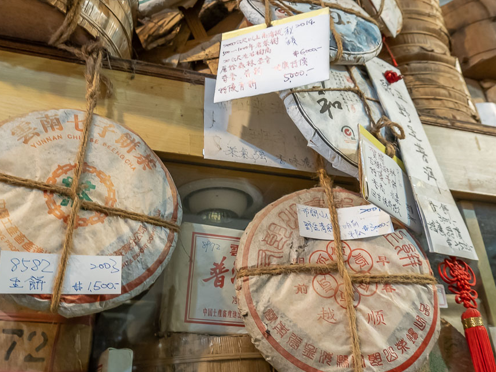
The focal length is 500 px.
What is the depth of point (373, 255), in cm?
45.0
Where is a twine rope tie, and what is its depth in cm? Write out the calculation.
Pixel: (77, 171)
Opposite edges: (56, 310), (86, 45)
Span in pixels = √((86 − 56)² + (310 − 45)²) = 267 px
Real span ≈ 21.8 cm
Depth = focal length × real span ÷ span in pixels = 500 × 21.8 ÷ 267 = 40.8 cm
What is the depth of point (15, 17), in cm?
46.7
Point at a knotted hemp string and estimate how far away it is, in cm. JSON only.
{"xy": [341, 271], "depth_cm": 42.9}
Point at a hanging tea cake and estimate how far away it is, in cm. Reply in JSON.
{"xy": [49, 213], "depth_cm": 38.9}
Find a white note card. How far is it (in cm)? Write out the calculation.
Pixel: (423, 168)
Opposite edges: (376, 57), (459, 257)
Span in pixels = √((459 − 376)² + (257 − 57)²) = 217 px
Real span ≈ 22.6 cm
Depth = focal length × real span ÷ span in pixels = 500 × 22.6 ÷ 217 = 52.1 cm
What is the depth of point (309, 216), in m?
0.460
